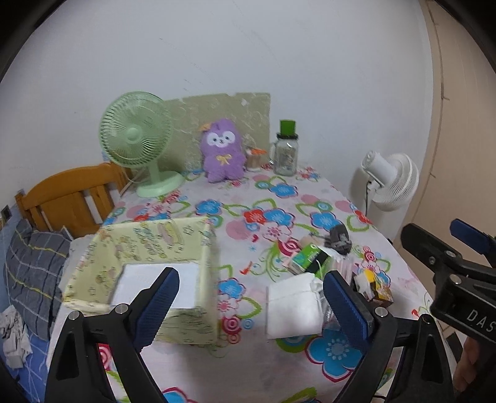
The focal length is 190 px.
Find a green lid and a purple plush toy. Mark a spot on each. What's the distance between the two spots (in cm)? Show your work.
Green lid: pixel (288, 126), depth ≈ 54.9 cm
Purple plush toy: pixel (224, 161), depth ≈ 57.8 cm
Difference across the image ≈ 23.0 cm
Depth difference = 57.8 − 54.9 = 2.9 cm
Straight-line distance = √(difference across the image² + depth difference²) = √(23.0² + 2.9²) = 23.2 cm
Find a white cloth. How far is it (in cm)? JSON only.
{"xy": [295, 312], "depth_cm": 21.6}
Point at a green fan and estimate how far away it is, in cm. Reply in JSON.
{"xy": [135, 125], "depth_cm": 37.8}
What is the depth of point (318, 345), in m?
0.199
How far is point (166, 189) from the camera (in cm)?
56.0
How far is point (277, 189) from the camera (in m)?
0.552
